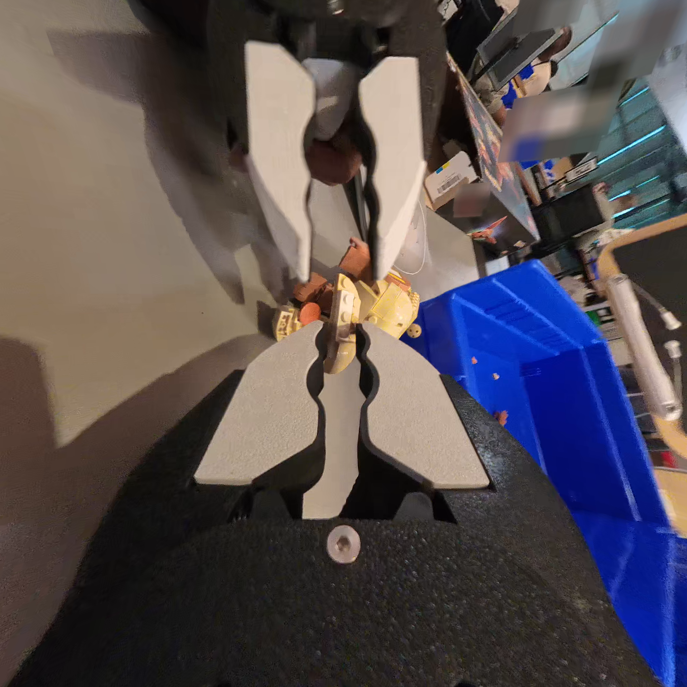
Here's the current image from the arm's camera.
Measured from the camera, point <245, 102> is 115 mm away.
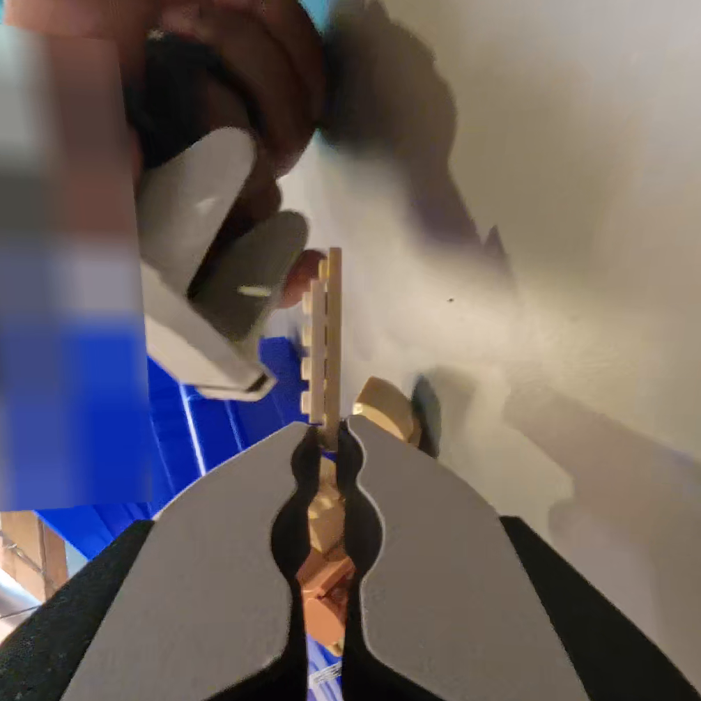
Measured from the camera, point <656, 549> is 105 mm away.
